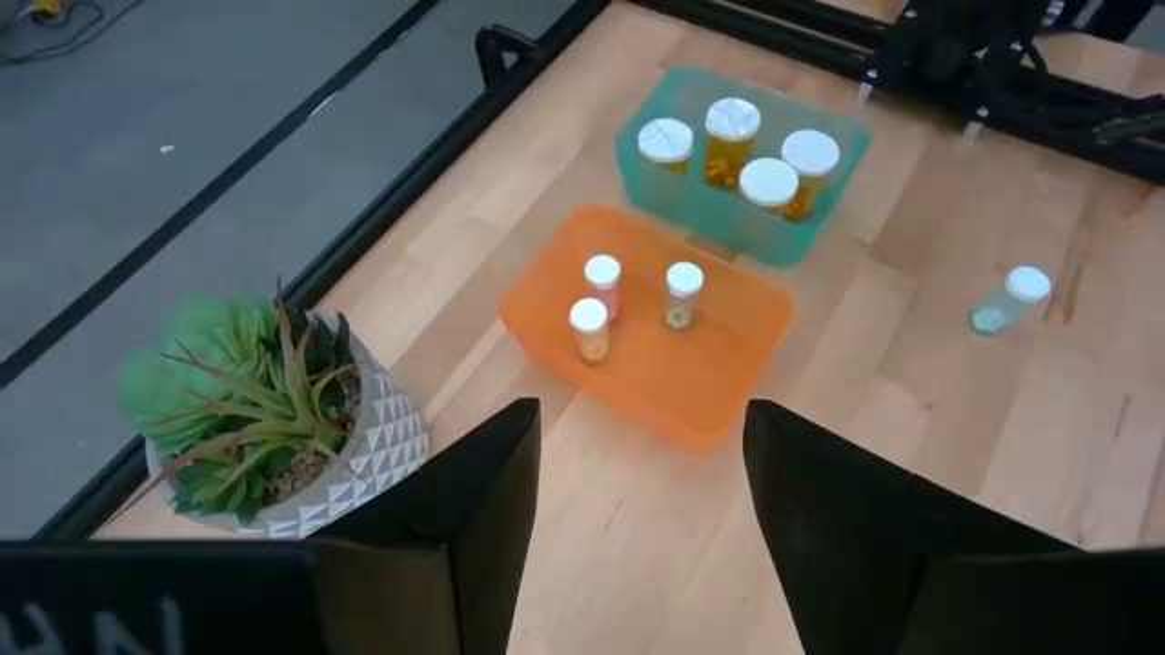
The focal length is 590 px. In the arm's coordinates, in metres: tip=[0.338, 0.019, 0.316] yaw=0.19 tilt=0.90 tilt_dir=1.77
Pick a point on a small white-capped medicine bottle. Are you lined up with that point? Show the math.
Small white-capped medicine bottle: at (1013, 301)
Where the gripper would land, going straight down: (609, 619)
Gap right in the image ≈ 0.295 m
Gap up in the image ≈ 0.200 m
Image right, in the arm's axes = (cos(yaw), sin(yaw)) = (cos(0.19), sin(0.19)) = (0.982, 0.189)
Image up, in the arm's axes = (-sin(yaw), cos(yaw)) = (-0.189, 0.982)
Move = gap right × image right + gap up × image up = 0.295 × (0.982, 0.189) + 0.200 × (-0.189, 0.982) = (0.252, 0.252) m
Goal = tip + move = (0.338, 0.019) + (0.252, 0.252) = (0.590, 0.271) m
Length of the move = √(0.252² + 0.252²) = 0.356 m
Lined up (within 0.02 m)? 0.356 ≥ 0.02, so no
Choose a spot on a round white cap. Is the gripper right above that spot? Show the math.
Round white cap: at (810, 151)
Where the gripper would land, going straight down: (609, 619)
Gap right in the image ≈ 0.169 m
Gap up in the image ≈ 0.335 m
Image right, in the arm's axes = (cos(yaw), sin(yaw)) = (cos(0.19), sin(0.19)) = (0.982, 0.189)
Image up, in the arm's axes = (-sin(yaw), cos(yaw)) = (-0.189, 0.982)
Move = gap right × image right + gap up × image up = 0.169 × (0.982, 0.189) + 0.335 × (-0.189, 0.982) = (0.103, 0.361) m
Goal = tip + move = (0.338, 0.019) + (0.103, 0.361) = (0.441, 0.380) m
Length of the move = √(0.103² + 0.361²) = 0.375 m
Lined up (within 0.02 m)? 0.375 ≥ 0.02, so no
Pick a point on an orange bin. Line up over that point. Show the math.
Orange bin: at (674, 379)
Where the gripper would land, going straight down: (609, 619)
Gap right in the image ≈ 0.054 m
Gap up in the image ≈ 0.171 m
Image right, in the arm's axes = (cos(yaw), sin(yaw)) = (cos(0.19), sin(0.19)) = (0.982, 0.189)
Image up, in the arm's axes = (-sin(yaw), cos(yaw)) = (-0.189, 0.982)
Move = gap right × image right + gap up × image up = 0.054 × (0.982, 0.189) + 0.171 × (-0.189, 0.982) = (0.021, 0.178) m
Goal = tip + move = (0.338, 0.019) + (0.021, 0.178) = (0.359, 0.197) m
Length of the move = √(0.021² + 0.178²) = 0.179 m
Lined up before moving (within 0.02 m)? 0.179 ≥ 0.02, so no
